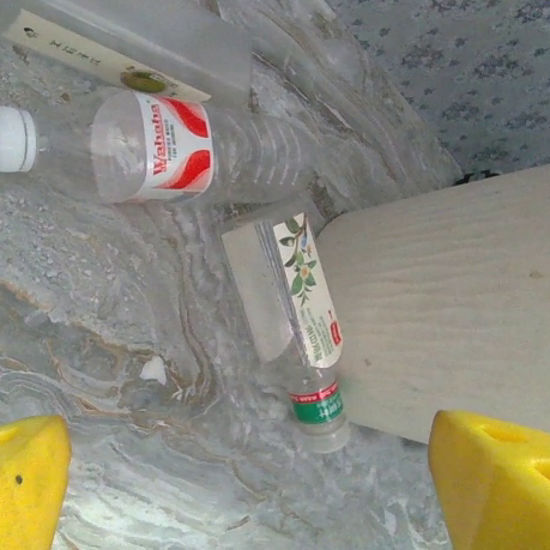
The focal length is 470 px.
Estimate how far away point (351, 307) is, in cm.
37.9
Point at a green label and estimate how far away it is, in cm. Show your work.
Position in the image: (319, 406)
Endpoints: (294, 412), (340, 398)
Apparent span = sqrt((340 - 294)**2 + (412 - 398)**2) = 48 px
Actual span ~ 3.9 cm
Distance = focal length * actual span / apparent span = 470 * 3.9 / 48 = 38.2 cm
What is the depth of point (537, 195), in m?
0.300
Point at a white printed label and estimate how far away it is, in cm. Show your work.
Position in the image: (310, 297)
Endpoints: (288, 221), (330, 365)
Apparent span = sqrt((330 - 288)**2 + (365 - 221)**2) = 150 px
Actual span ~ 11.4 cm
Distance = focal length * actual span / apparent span = 470 * 11.4 / 150 = 35.7 cm
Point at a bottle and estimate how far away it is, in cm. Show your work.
Position in the image: (119, 145)
Endpoints: (149, 95), (149, 199)
Apparent span = 199 - 95 = 104 px
Actual span ~ 5.9 cm
Distance = focal length * actual span / apparent span = 470 * 5.9 / 104 = 26.7 cm
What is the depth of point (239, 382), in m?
0.375
